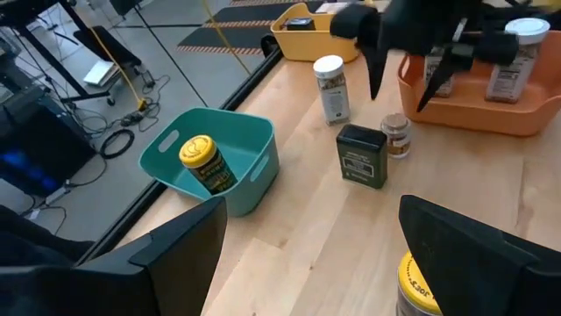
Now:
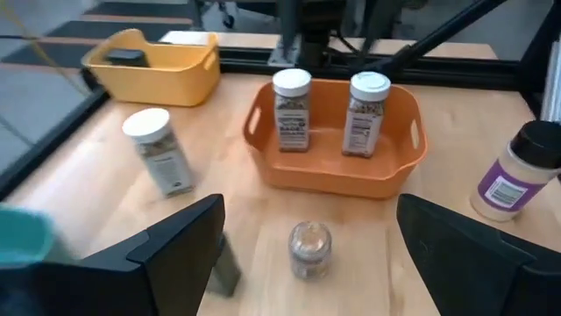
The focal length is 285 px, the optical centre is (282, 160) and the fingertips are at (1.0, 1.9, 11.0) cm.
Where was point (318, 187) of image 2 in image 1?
[458, 122]
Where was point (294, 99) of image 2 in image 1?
[445, 47]
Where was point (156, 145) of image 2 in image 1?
[332, 81]
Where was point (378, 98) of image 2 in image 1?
[533, 41]
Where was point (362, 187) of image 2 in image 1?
[503, 123]
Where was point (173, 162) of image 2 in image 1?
[340, 96]
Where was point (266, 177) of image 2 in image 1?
[411, 111]
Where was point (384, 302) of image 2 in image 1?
[512, 209]
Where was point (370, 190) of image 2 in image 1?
[511, 125]
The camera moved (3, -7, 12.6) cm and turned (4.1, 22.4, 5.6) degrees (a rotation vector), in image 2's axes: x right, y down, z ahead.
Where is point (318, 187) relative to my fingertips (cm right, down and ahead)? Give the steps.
In image 1: (458, 122)
Lens distortion: small
Without the rotation = (458, 122) rotated by (-4.1, -22.4, -5.6) degrees = (325, 137)
Disparity in y = 137 - 187 = -50 px
Pixels from centre = 137 - 160 = -23 px
Depth = (focal length × move down - pixels from centre × move ahead) / disparity = (285 × (-7) - (-23) × 12.6) / (-50) = (-1995 - (-289.8)) / (-50) = -1705.2 / (-50) = 34.1 cm
Right of the camera = (x - centre x) × depth / focal length = (318 - 282) × 34.1 / 285 = 4.3 cm
Down from the camera = (y - centre y) × depth / focal length = (187 - 160) × 34.1 / 285 = 3.2 cm
From the fingertips = (right, down, depth) - fingertips = (4.3, 3.2, 34.1) - (1.0, 1.9, 11.0) = (3.3, 1.3, 23.1) cm
Between the fingers? no
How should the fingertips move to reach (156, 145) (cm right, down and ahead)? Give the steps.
In image 1: (332, 81)
Lens distortion: small
Without the rotation = (332, 81) rotated by (-4.1, -22.4, -5.6) degrees = (212, 103)
Disparity in x = 212 - 156 = 56 px
Pixels from centre = 212 - 282 = -70 px
Depth = (focal length × move right - pixels from centre × move ahead) / disparity = (285 × 3 - (-70) × 12.6) / 56 = (855 - (-882)) / 56 = 1737 / 56 = 31.0 cm
Right of the camera ≈ -13.9 cm
Down from the camera ≈ -1.7 cm
From the fingertips = (right, down, depth) - fingertips = (-13.9, -1.7, 31.0) - (1.0, 1.9, 11.0) = (-14.9, -3.6, 20.0) cm
Between the fingers? no
